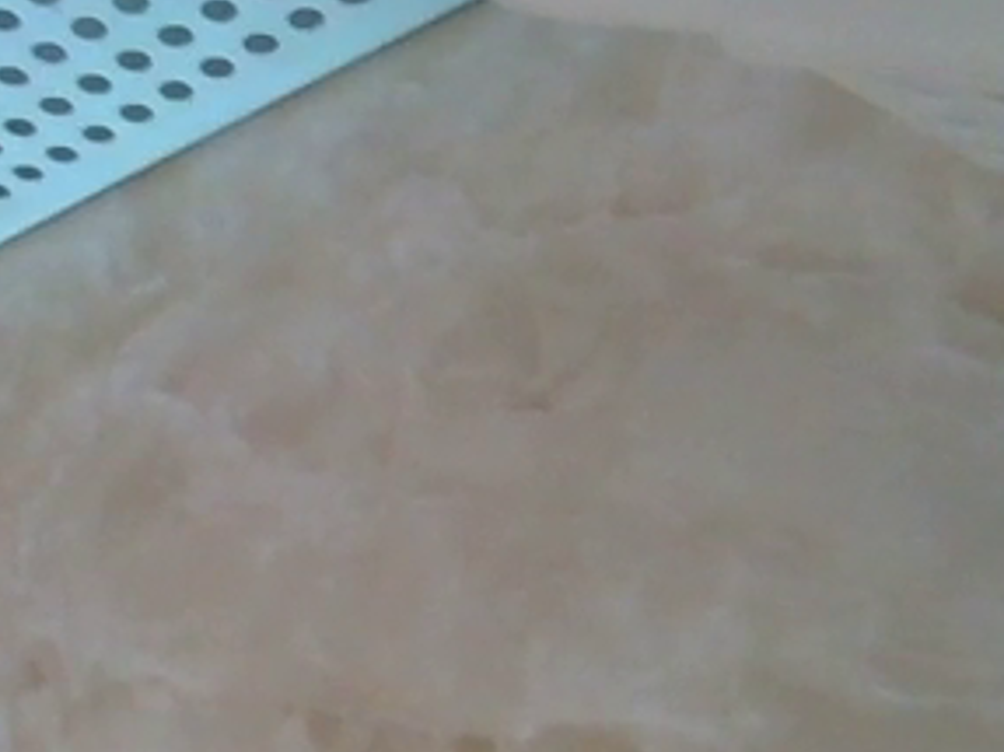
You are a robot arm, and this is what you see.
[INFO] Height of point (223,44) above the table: 30 mm
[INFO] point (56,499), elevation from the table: 0 mm
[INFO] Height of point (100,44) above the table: 49 mm
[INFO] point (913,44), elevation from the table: 102 mm
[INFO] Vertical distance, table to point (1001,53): 102 mm
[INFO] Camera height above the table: 209 mm
